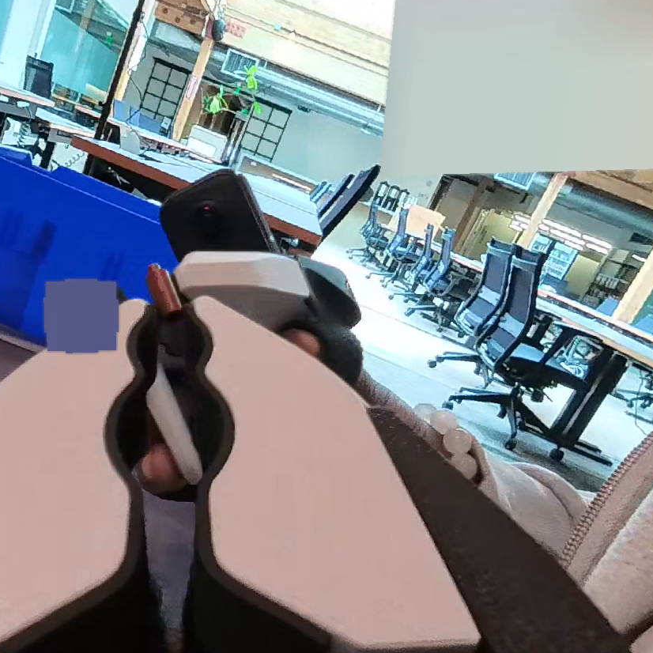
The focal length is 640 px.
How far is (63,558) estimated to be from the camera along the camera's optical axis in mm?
67

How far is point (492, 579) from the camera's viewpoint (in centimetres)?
7.6

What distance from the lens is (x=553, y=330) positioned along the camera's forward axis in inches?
171.88

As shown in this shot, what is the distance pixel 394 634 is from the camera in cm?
6.7

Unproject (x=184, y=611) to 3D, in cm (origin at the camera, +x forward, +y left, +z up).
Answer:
(22.8, 5.5, -10.7)

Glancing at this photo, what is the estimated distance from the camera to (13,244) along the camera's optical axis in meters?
0.369

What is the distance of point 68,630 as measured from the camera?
0.061 meters

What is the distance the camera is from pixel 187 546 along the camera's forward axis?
10.78 inches

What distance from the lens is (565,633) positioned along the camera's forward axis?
71 millimetres

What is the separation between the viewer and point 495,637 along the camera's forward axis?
6.9cm
